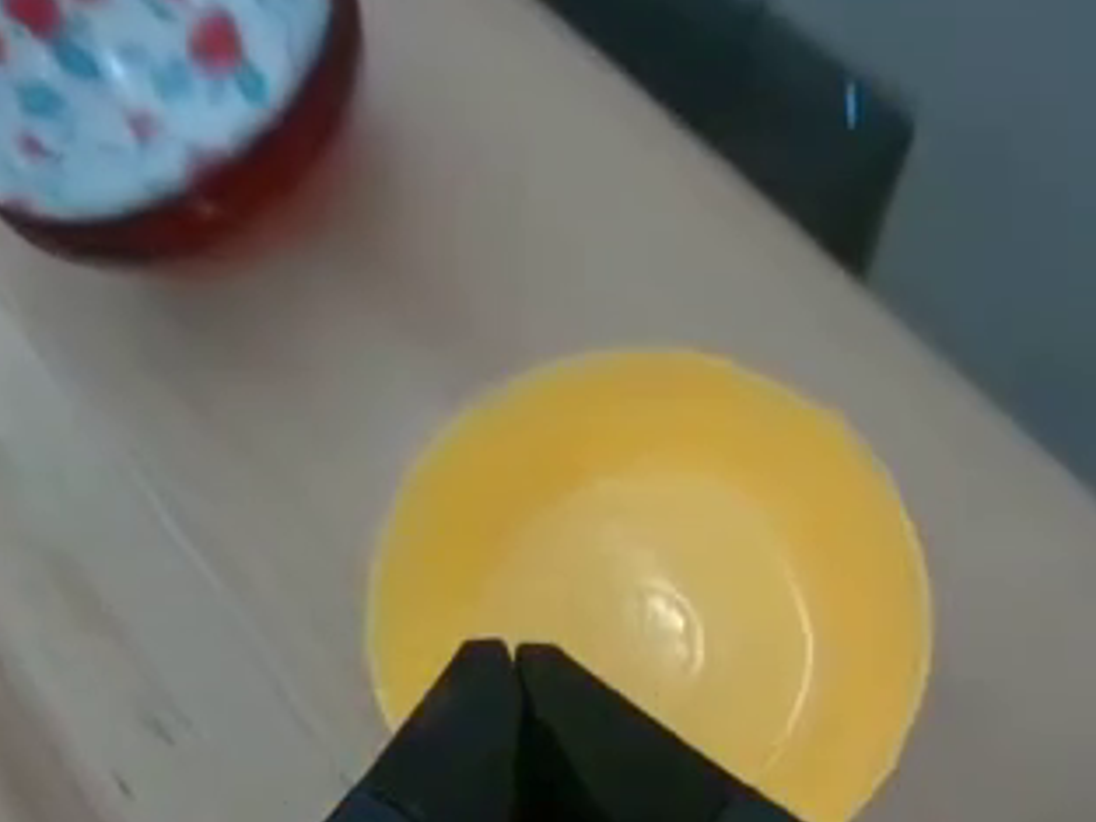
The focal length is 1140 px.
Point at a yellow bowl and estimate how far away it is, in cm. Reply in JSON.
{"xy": [649, 515], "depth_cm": 27.0}
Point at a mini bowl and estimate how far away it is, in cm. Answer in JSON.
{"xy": [141, 36], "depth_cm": 34.2}
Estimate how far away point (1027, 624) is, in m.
0.281
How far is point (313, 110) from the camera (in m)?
0.288
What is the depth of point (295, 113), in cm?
28.3
